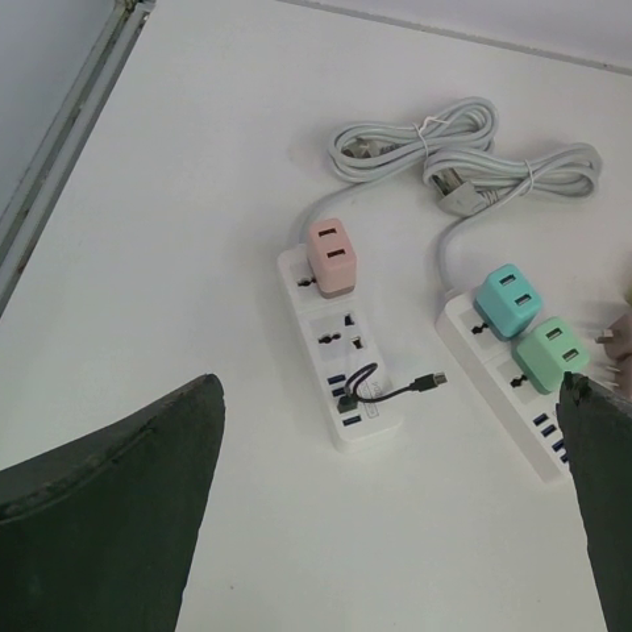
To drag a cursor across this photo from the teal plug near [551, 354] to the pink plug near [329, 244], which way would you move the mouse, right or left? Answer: Left.
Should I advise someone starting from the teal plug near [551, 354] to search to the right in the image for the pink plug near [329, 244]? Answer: No.
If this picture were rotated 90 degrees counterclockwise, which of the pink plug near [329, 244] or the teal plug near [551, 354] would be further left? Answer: The pink plug.
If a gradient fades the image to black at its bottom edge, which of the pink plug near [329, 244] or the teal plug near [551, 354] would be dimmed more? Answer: The teal plug.
